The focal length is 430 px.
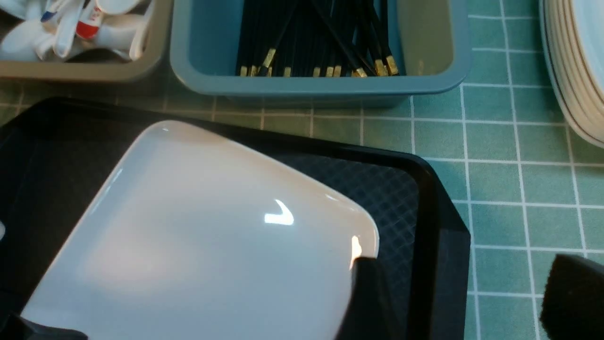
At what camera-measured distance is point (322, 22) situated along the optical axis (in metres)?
0.427

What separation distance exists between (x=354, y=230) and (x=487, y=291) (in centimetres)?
12.4

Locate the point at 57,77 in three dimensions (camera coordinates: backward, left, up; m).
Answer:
(-0.333, 0.196, 0.078)

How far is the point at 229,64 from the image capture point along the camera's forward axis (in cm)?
41.8

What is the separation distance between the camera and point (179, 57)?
328 millimetres

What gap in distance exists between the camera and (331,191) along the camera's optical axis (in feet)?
1.216

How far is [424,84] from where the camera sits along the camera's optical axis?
0.323 meters

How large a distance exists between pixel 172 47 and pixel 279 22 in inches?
5.49

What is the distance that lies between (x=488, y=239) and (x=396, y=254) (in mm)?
84

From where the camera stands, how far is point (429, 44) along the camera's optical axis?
37.9cm

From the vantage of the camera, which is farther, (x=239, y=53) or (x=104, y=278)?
(x=239, y=53)

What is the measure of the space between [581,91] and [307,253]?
0.269m

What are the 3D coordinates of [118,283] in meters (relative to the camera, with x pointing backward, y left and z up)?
(-0.357, 0.159, -0.088)

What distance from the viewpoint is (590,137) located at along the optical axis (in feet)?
1.230

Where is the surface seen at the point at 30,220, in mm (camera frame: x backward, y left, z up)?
(-380, 248, -38)

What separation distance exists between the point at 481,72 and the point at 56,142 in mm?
416

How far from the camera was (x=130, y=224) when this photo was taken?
37.0 centimetres

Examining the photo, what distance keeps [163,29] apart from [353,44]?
18.0 cm

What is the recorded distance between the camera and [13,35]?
39.3cm
